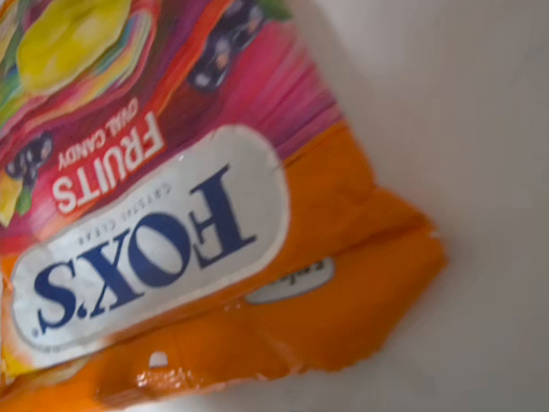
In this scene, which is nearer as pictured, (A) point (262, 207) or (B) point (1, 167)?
(A) point (262, 207)

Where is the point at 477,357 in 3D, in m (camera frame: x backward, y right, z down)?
(-0.117, 0.051, 0.038)

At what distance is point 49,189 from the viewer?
0.359 feet

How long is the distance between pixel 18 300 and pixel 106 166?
5.2 cm

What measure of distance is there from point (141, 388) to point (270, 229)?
2.07 inches

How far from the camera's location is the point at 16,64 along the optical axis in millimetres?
121

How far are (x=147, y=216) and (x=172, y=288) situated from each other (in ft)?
0.064

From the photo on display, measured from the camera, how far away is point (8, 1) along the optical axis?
135 mm

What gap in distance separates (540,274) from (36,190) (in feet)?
0.468

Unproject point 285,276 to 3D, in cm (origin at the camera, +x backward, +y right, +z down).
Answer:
(-9.2, 0.2, 1.5)

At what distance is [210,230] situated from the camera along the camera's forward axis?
0.094 meters

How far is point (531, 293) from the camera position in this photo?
114 millimetres

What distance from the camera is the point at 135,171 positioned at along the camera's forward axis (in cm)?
10.1

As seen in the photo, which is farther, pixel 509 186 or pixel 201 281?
pixel 509 186

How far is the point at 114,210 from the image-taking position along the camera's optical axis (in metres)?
0.101

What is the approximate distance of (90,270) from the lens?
101mm

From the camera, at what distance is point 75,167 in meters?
0.107

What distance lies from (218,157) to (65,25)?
0.238 feet

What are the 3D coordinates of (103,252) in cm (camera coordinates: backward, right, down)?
(-10.0, -4.8, 1.2)

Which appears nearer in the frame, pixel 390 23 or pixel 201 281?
pixel 201 281

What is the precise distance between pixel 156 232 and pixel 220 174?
0.87 inches
